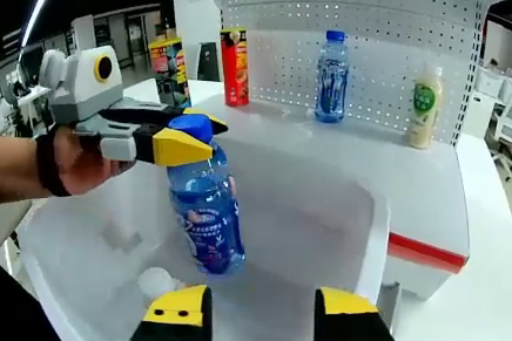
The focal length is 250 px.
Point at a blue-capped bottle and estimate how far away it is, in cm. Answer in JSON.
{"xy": [203, 190], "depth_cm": 21.9}
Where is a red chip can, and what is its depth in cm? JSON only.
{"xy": [233, 35], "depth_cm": 53.9}
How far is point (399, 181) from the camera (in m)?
0.36
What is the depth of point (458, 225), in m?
0.27
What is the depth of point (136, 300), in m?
0.36
